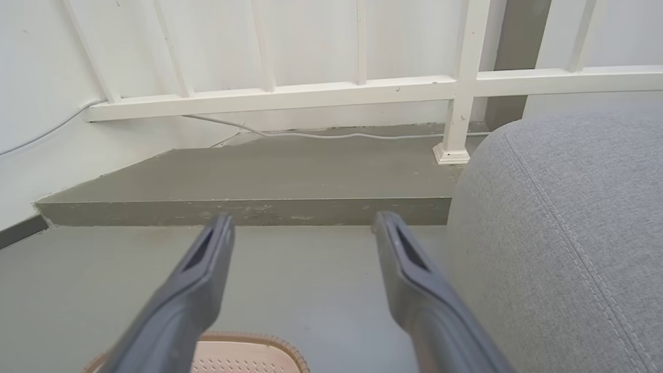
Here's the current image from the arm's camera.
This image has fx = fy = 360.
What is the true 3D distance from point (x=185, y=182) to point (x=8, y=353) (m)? 0.475 metres
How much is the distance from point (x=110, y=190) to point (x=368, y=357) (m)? 0.718 metres
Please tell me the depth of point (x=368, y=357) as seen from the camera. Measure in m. 0.539 metres
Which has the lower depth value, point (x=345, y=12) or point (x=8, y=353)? Point (x=8, y=353)
